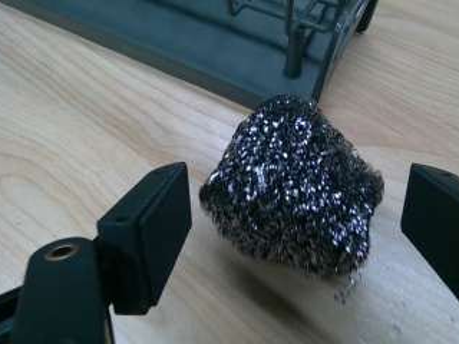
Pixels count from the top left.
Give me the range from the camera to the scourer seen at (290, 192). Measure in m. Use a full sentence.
The estimated depth of the scourer seen at (290, 192) from the camera is 0.091 meters.
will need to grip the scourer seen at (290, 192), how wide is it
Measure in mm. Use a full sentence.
The width across the scourer seen at (290, 192) works out to 57 millimeters.
